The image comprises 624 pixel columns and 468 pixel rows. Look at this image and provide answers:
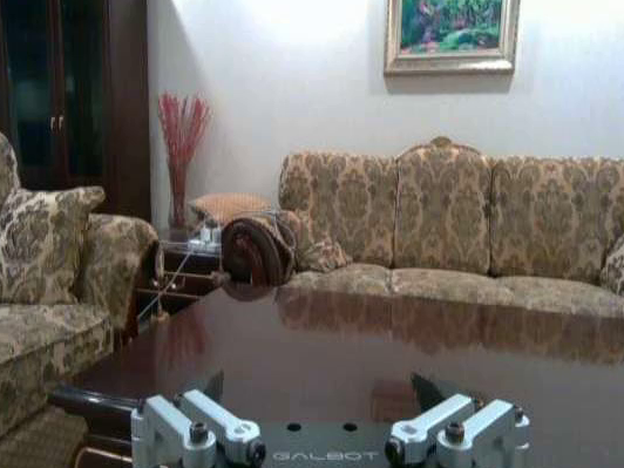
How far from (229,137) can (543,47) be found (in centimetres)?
214.5

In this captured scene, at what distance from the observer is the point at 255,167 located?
289.1 cm

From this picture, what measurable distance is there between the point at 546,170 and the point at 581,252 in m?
0.383

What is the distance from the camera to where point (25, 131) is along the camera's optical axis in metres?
2.798

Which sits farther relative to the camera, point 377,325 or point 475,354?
point 377,325

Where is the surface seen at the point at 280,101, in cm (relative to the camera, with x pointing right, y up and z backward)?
(-23.4, 72.6, -282.3)

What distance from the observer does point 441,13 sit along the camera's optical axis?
2.561 meters

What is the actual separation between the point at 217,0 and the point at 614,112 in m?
2.689

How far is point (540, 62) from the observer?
8.102 feet

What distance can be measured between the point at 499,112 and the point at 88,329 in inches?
97.95

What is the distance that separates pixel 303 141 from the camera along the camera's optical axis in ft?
9.201

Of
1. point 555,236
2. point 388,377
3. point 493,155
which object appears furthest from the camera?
point 493,155

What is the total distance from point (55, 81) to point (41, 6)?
1.342 ft

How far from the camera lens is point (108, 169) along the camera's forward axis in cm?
267.5

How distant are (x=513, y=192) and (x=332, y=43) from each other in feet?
4.559

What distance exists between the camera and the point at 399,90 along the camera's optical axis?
2.652 metres

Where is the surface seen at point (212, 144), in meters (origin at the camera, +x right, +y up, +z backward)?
(-0.777, 0.517, -2.953)

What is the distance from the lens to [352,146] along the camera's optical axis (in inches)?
107.45

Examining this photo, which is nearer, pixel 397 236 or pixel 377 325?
pixel 377 325

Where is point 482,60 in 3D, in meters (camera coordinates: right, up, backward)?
(1.086, 0.830, -2.521)

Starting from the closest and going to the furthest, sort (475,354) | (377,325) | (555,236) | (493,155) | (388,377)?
(388,377) → (475,354) → (377,325) → (555,236) → (493,155)

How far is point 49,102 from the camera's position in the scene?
273.4 cm

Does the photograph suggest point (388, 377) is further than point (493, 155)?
No
